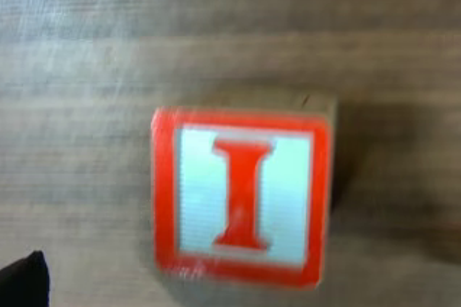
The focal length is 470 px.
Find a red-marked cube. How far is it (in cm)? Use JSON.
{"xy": [241, 146], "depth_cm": 7.5}
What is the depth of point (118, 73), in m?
0.108
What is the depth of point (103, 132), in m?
0.111
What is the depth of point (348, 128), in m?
0.103
